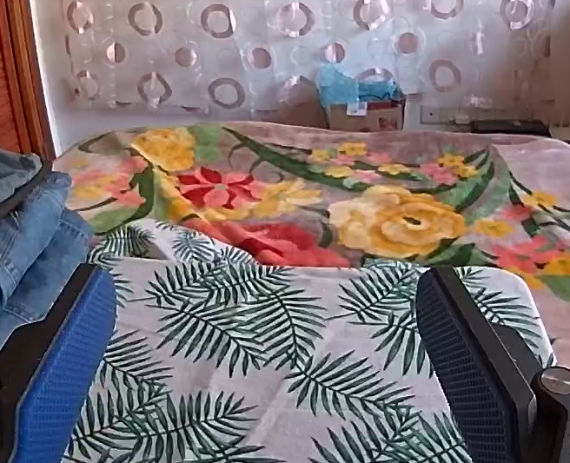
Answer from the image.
Q1. What's the depth to the point at (110, 96)?
A) 16.2 feet
B) 7.5 feet
A1. B

Q2. From the camera, how far is the point at (412, 58)?
A) 2.1 feet
B) 3.7 feet
C) 6.7 feet
D) 1.1 feet
A2. C

Q3. How far back from the lens is the point at (286, 95)?
A) 7.2 feet
B) 4.9 feet
C) 10.5 feet
A3. A

